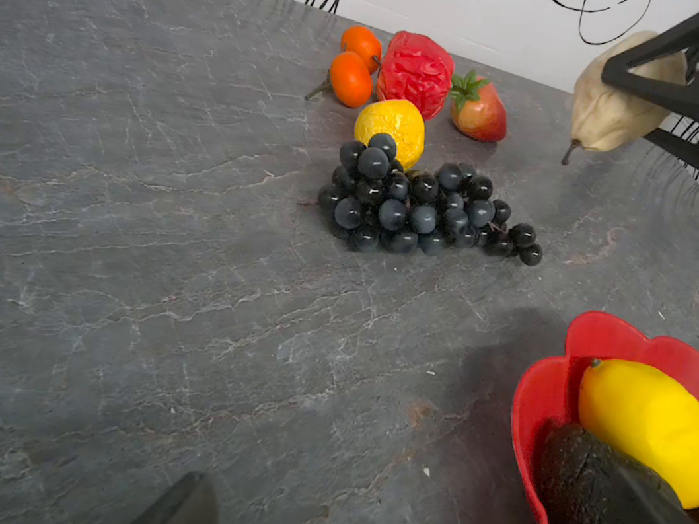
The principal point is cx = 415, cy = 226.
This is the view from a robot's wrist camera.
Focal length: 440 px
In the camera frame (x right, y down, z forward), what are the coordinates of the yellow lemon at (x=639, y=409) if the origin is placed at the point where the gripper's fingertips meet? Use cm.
(12.1, 3.7, 14.3)
